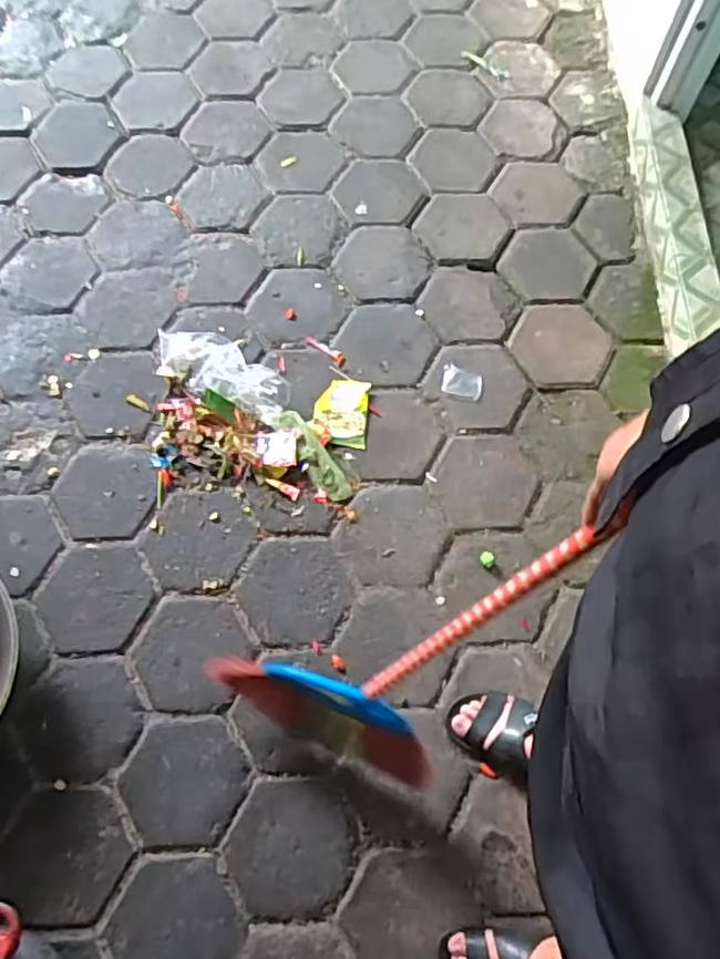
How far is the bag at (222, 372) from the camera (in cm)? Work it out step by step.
Endpoints: (158, 343), (289, 399)
Actual size ≈ 27.4 cm
Size in the image = √((289 − 158)² + (399 − 343)²) = 142 px
Focal length ≈ 700 px
Depth = focal length × actual size ÷ size in the image = 700 × 27.4 ÷ 142 = 135.1 cm
